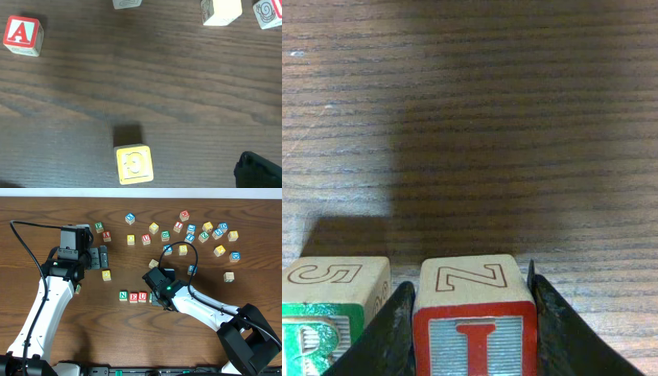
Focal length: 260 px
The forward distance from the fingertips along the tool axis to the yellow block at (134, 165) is 10.1 centimetres.
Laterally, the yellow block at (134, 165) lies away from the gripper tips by 2.7 centimetres right.
